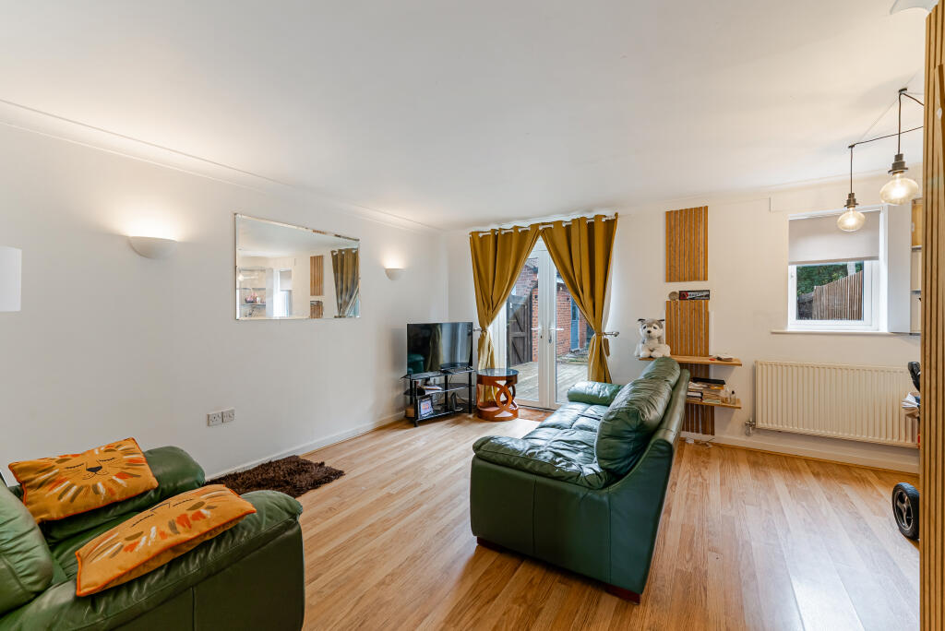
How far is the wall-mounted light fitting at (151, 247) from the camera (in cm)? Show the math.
Edges: (126, 240), (176, 243)
Physical size ≈ 32.4 cm
Apparent size = √((176 − 126)² + (243 − 240)²) = 50 px
Focal length ≈ 370 px
Depth = focal length × physical size ÷ apparent size = 370 × 32.4 ÷ 50 = 239.8 cm
